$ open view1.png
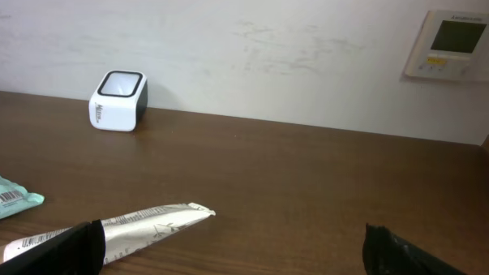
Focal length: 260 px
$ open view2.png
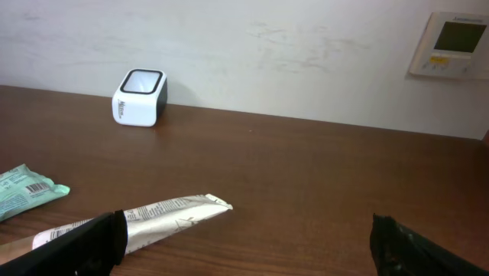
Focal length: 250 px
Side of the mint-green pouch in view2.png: left.
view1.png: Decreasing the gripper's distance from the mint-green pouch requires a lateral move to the left.
